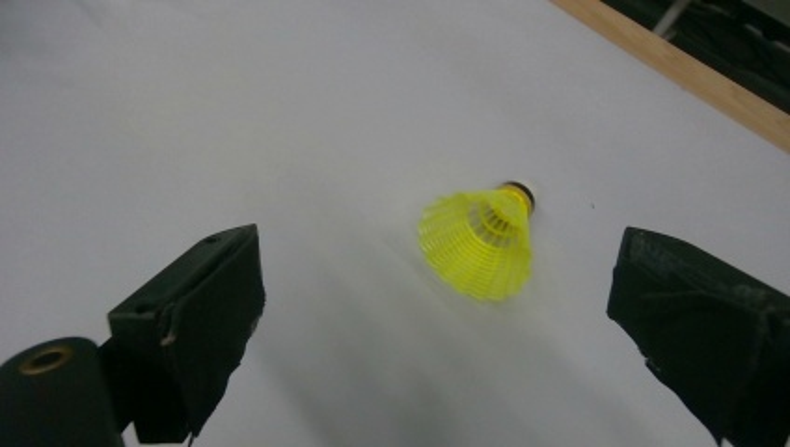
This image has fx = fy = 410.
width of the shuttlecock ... 2.6 inches
